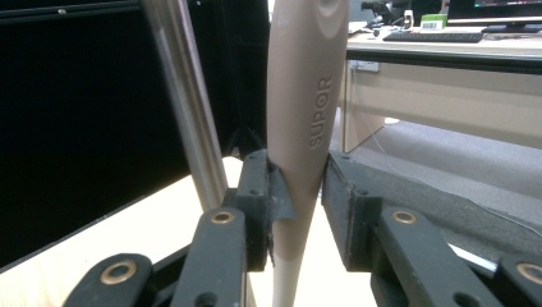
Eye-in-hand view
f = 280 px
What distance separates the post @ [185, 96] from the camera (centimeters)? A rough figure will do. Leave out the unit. 13
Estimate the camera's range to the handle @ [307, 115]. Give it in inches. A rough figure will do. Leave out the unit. 3
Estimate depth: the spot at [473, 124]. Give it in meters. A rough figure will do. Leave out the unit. 1.40
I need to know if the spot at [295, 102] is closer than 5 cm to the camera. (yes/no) No
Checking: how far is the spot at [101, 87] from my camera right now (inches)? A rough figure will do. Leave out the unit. 40
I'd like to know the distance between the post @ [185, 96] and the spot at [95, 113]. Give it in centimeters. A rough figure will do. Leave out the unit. 109
